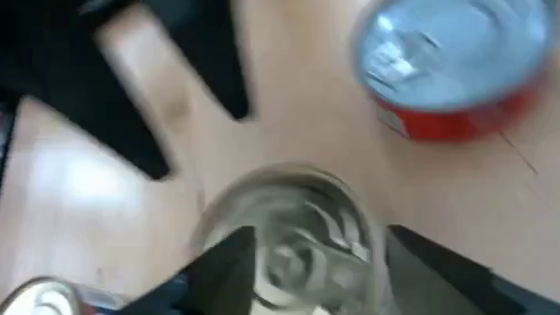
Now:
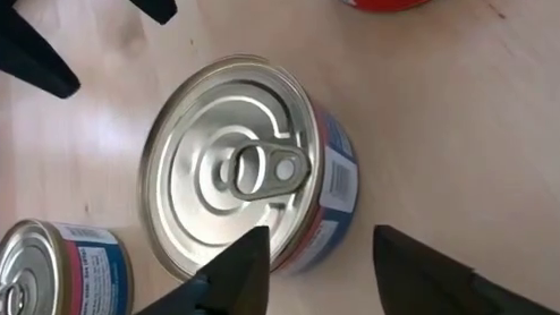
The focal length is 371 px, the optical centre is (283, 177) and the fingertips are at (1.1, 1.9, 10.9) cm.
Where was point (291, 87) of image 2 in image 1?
[354, 202]
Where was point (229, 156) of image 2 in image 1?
[286, 253]
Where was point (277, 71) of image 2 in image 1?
[341, 185]
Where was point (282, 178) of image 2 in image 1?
[340, 284]
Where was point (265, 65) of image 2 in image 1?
[330, 177]
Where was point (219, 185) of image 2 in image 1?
[270, 279]
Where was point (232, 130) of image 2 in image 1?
[287, 228]
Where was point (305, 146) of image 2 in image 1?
[364, 259]
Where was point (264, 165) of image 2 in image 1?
[322, 269]
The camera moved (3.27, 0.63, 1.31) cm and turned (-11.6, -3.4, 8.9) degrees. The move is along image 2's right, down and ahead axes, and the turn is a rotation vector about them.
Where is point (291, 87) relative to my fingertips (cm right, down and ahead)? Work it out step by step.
In image 1: (354, 202)
Lens distortion: small
Corrected for the turn = (354, 202) rotated by (11.6, 3.4, -8.9) degrees = (375, 113)
Shift in x = 375 − 291 = 84 px
Pixels from centre = 375 − 283 = 92 px
Depth = (focal length × move right − pixels from centre × move ahead) ÷ shift = (371 × 3.27 − 92 × 1.31) ÷ 84 = (1213.17 − 120.52) ÷ 84 = 1092.65 ÷ 84 = 13.0 cm
Right of the camera = (x − centre x) × depth ÷ focal length = (291 − 283) × 13.0 ÷ 371 = 0.3 cm
Down from the camera = (y − centre y) × depth ÷ focal length = (87 − 177) × 13.0 ÷ 371 = -3.2 cm
From the fingertips = (right, down, depth) − fingertips = (0.3, -3.2, 13.0) − (1.1, 1.9, 10.9) = (-0.8, -5.1, 2.1) cm
Would closing now pinch that exact spot? no
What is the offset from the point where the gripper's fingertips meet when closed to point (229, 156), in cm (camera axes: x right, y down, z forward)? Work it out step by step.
In image 1: (286, 253)
Lens distortion: small
Corrected for the turn = (286, 253) rotated by (11.6, 3.4, -8.9) degrees = (314, 174)
Shift in x = 314 − 229 = 85 px
Pixels from centre = 314 − 283 = 31 px
Depth = (focal length × move right − pixels from centre × move ahead) ÷ shift = (371 × 3.27 − 31 × 1.31) ÷ 85 = (1213.17 − 40.61) ÷ 85 = 1172.56 ÷ 85 = 13.8 cm
Right of the camera = (x − centre x) × depth ÷ focal length = (229 − 283) × 13.8 ÷ 371 = -2.0 cm
Down from the camera = (y − centre y) × depth ÷ focal length = (156 − 177) × 13.8 ÷ 371 = -0.8 cm
From the fingertips = (right, down, depth) − fingertips = (-2.0, -0.8, 13.8) − (1.1, 1.9, 10.9) = (-3.1, -2.7, 2.9) cm
Would closing now pinch that exact spot? no
